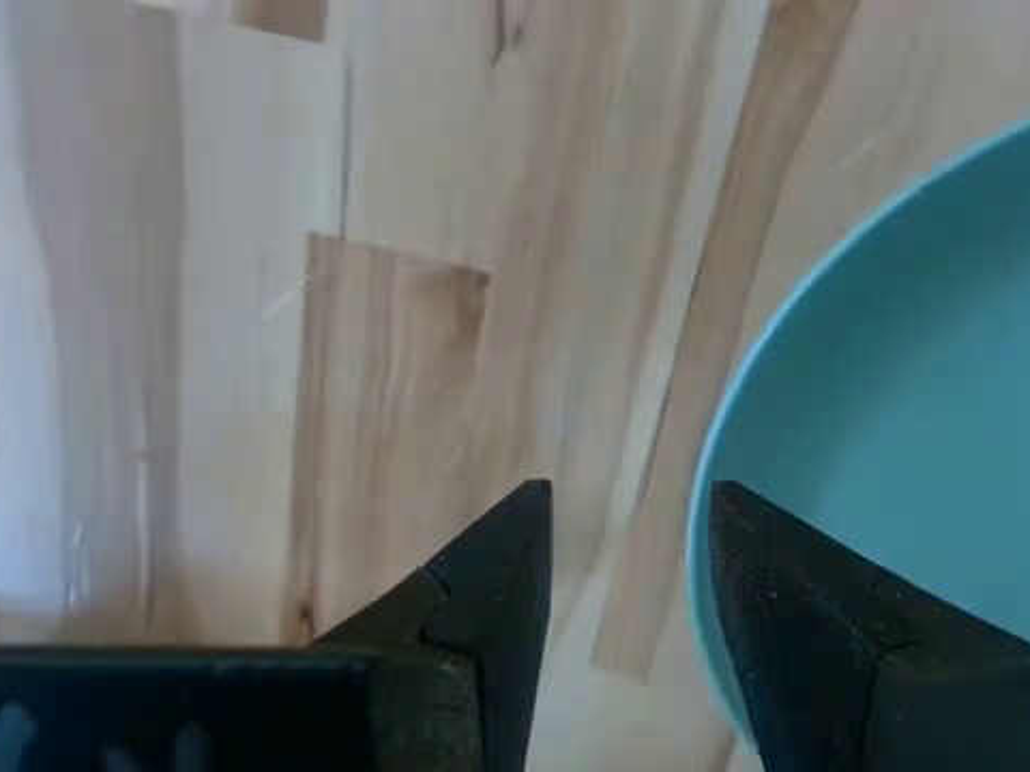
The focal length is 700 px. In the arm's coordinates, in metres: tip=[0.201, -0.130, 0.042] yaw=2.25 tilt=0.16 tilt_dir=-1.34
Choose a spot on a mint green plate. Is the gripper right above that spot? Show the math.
Mint green plate: pixel (988, 410)
Spot straight below the gripper: (654, 408)
Gap right in the image ≈ 0.072 m
Gap up in the image ≈ 0.003 m
Image right, in the arm's axes = (cos(yaw), sin(yaw)) = (cos(2.25), sin(2.25)) = (-0.628, 0.778)
Image up, in the arm's axes = (-sin(yaw), cos(yaw)) = (-0.778, -0.628)
Move = gap right × image right + gap up × image up = 0.072 × (-0.628, 0.778) + 0.003 × (-0.778, -0.628) = (-0.048, 0.054) m
Target = tip + move = (0.201, -0.130) + (-0.048, 0.054) = (0.153, -0.076) m
Length of the move = √((-0.048)² + 0.054²) = 0.072 m
Lined up (within 0.02 m)? 0.072 ≥ 0.02, so no
